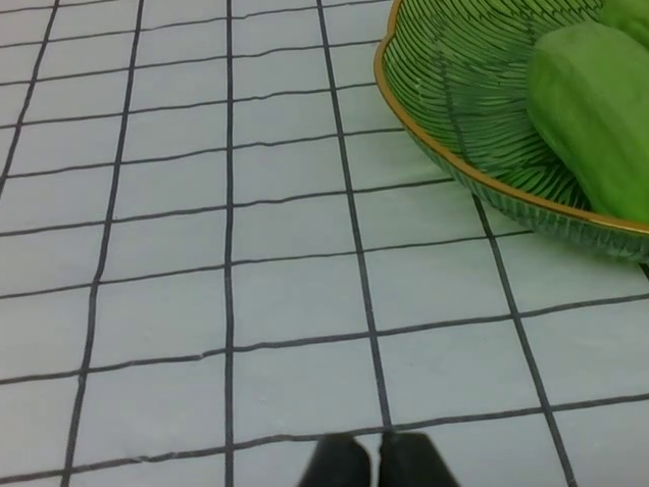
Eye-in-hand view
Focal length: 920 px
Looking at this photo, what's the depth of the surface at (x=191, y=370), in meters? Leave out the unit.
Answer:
0.295
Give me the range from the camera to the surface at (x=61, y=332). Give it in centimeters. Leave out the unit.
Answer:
31.4
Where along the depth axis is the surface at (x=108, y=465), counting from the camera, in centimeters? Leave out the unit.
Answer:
26.9
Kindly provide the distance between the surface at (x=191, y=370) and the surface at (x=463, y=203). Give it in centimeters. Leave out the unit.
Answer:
12.1
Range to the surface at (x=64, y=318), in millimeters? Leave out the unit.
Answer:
320
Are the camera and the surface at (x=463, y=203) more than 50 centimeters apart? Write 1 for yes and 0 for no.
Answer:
0
